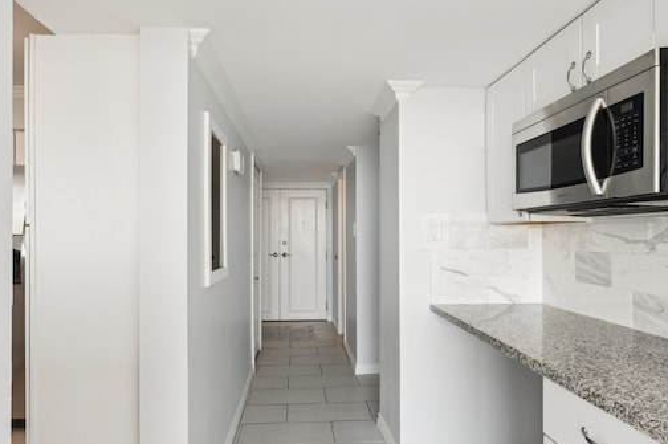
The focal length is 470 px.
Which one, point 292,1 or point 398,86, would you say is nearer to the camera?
point 292,1

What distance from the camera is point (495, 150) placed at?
8.32ft

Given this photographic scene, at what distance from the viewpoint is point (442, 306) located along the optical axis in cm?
251

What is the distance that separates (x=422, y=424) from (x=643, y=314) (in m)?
1.26

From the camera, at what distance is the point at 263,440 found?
2921mm

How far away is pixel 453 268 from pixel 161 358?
5.21 ft

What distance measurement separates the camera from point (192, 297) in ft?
6.15

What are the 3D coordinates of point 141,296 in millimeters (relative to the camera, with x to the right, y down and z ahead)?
(-720, 277, 1732)

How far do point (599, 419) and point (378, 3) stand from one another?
4.69 feet

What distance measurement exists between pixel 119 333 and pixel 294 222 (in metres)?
5.38

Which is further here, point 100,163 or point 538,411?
point 538,411

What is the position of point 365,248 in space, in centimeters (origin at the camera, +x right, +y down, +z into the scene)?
(29, 25, 449)

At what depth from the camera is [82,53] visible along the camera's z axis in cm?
183

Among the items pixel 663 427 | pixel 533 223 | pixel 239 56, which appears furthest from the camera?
pixel 533 223

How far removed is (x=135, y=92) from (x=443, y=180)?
1611mm

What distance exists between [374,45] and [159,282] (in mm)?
1309

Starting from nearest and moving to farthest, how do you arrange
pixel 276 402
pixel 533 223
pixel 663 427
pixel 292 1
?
pixel 663 427 → pixel 292 1 → pixel 533 223 → pixel 276 402

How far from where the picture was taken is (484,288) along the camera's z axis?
8.56 feet

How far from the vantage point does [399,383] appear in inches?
102

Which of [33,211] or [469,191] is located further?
[469,191]

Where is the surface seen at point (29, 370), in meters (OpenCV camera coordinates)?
(-1.18, 0.58, 1.79)

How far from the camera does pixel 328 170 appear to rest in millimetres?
5958

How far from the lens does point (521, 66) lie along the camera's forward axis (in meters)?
2.24
